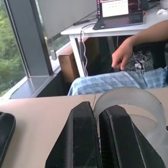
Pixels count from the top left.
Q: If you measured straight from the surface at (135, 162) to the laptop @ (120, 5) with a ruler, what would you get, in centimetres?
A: Close to 137.6 centimetres.
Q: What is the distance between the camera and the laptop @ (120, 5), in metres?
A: The depth is 1.345 metres.
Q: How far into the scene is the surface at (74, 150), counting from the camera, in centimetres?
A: Depth: 6.4 centimetres.
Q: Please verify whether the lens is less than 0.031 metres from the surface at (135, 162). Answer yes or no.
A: No
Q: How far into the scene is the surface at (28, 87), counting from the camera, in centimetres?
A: Depth: 114.9 centimetres.
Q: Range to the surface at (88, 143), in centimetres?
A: That's 6.7 centimetres.
